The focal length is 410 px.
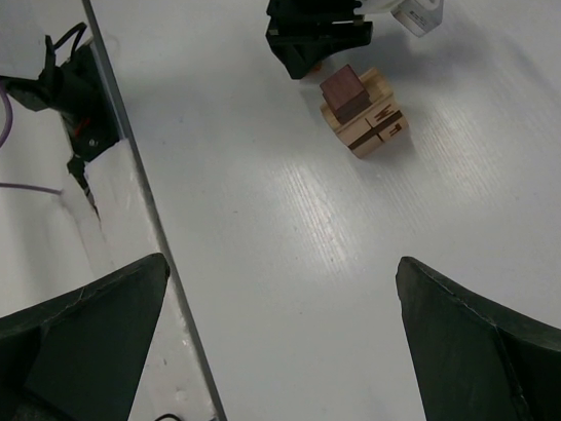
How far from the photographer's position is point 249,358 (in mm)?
459

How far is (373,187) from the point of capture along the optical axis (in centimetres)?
42.3

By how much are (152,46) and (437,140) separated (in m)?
0.445

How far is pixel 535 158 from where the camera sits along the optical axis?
1.170 ft

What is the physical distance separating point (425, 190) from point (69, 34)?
2.061ft

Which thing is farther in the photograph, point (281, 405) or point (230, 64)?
point (230, 64)

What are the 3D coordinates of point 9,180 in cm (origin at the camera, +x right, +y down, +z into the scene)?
(-49.1, -5.5, 74.4)

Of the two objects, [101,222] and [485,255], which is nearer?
[485,255]

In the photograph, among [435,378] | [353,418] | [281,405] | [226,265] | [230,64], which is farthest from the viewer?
[230,64]

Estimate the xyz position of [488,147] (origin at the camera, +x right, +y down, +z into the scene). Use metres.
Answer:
(0.199, -0.060, 0.377)

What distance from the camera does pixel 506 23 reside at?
386 millimetres

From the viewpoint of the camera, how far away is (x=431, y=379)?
0.361ft

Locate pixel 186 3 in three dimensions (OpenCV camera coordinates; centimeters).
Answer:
(-13.7, -30.2, 59.3)

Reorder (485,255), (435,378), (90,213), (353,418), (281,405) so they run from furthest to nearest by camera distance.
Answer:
(90,213)
(281,405)
(353,418)
(485,255)
(435,378)

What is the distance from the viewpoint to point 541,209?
348 mm

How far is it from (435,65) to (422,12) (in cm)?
7.7

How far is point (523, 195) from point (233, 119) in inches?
13.43

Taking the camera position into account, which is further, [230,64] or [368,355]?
[230,64]

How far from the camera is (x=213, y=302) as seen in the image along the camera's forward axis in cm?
49.3

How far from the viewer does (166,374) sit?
50.2 cm

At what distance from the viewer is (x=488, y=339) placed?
77 mm

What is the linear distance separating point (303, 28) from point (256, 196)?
19.6 cm

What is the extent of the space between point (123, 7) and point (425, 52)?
0.499m
